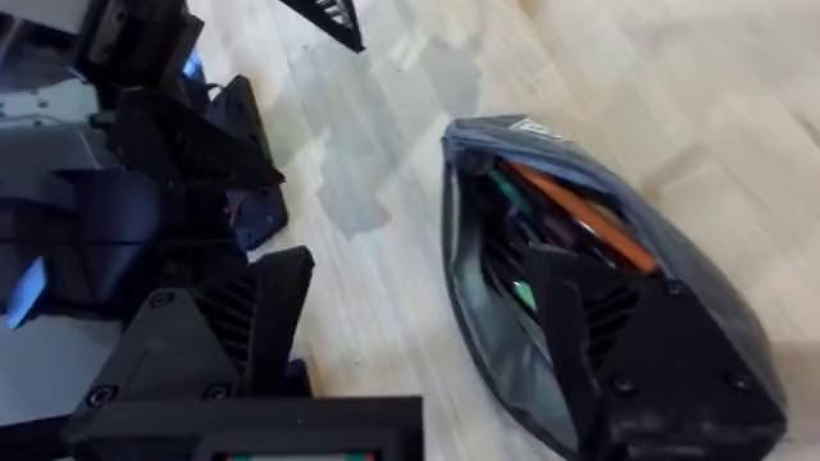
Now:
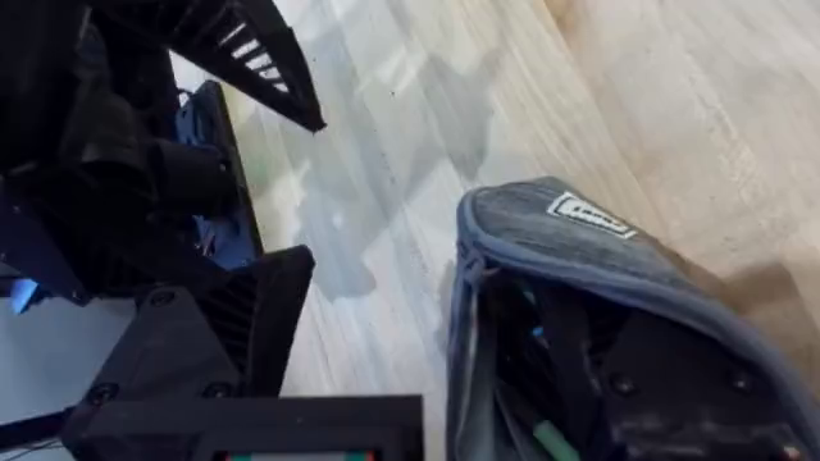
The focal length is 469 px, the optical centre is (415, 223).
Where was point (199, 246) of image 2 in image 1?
[228, 210]
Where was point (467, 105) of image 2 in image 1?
[458, 73]
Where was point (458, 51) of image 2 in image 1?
[450, 35]
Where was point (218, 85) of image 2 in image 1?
[247, 78]
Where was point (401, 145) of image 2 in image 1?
[406, 108]
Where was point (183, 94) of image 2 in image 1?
[215, 88]
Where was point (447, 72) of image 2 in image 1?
[442, 50]
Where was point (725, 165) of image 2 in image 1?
[642, 94]
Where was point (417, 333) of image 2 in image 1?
[420, 251]
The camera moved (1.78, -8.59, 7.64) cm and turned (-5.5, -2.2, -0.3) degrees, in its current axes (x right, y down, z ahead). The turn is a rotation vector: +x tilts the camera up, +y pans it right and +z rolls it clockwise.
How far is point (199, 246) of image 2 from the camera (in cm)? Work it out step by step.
In image 1: (228, 210)
Lens distortion: small
Without the rotation = (228, 210) rotated by (5.5, 2.2, 0.3) degrees = (247, 164)
Disparity in y = 164 − 246 = -82 px
Pixels from centre = 164 − 223 = -59 px
Depth = (focal length × move down − pixels from centre × move ahead) / disparity = (469 × (-8.59) − (-59) × 7.64) / (-82) = (-4028.71 − (-450.76)) / (-82) = -3577.95 / (-82) = 43.6 cm
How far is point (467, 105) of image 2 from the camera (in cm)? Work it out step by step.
In image 1: (458, 73)
Lens distortion: small
Without the rotation = (458, 73) rotated by (5.5, 2.2, 0.3) degrees = (479, 21)
Disparity in y = 21 − 105 = -84 px
Pixels from centre = 21 − 223 = -202 px
Depth = (focal length × move down − pixels from centre × move ahead) / disparity = (469 × (-8.59) − (-202) × 7.64) / (-84) = (-4028.71 − (-1543.28)) / (-84) = -2485.43 / (-84) = 29.6 cm
